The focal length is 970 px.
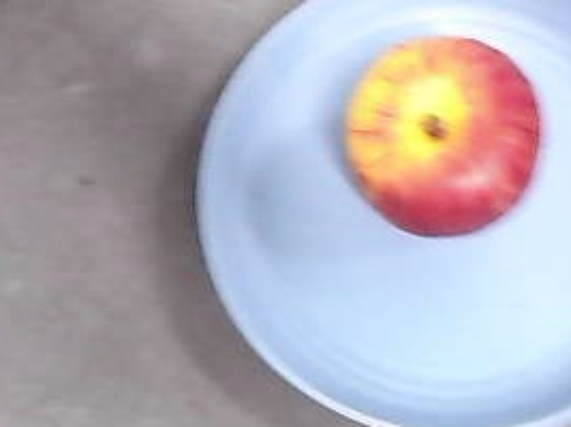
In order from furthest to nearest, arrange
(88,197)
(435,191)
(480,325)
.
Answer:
(88,197) > (480,325) > (435,191)

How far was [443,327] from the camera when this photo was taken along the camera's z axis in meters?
0.388

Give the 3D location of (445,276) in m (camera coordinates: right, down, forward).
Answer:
(0.065, 0.026, 0.396)

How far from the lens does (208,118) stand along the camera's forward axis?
1.426 ft

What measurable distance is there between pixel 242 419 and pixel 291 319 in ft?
0.150

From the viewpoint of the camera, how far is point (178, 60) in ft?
1.463

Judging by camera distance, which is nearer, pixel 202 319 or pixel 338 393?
pixel 338 393

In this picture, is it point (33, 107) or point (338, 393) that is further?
point (33, 107)

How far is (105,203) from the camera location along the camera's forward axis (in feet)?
1.397

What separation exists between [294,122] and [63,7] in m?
0.127

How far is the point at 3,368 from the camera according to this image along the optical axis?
1.328ft

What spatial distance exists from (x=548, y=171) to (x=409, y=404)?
0.373ft

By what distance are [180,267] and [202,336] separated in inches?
1.25

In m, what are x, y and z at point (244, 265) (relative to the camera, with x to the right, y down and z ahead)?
(-0.017, 0.021, 0.396)

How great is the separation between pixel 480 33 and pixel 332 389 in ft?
0.552

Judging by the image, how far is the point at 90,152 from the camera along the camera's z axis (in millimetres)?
435

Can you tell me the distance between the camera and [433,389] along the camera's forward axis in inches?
14.91

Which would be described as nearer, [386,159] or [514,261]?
[386,159]

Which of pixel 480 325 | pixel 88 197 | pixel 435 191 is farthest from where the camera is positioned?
pixel 88 197

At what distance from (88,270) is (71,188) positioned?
0.039 m

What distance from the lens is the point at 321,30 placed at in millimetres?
426

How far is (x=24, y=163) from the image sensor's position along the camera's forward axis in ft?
1.430

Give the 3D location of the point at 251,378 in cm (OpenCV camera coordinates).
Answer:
(-1.4, 6.8, 39.4)
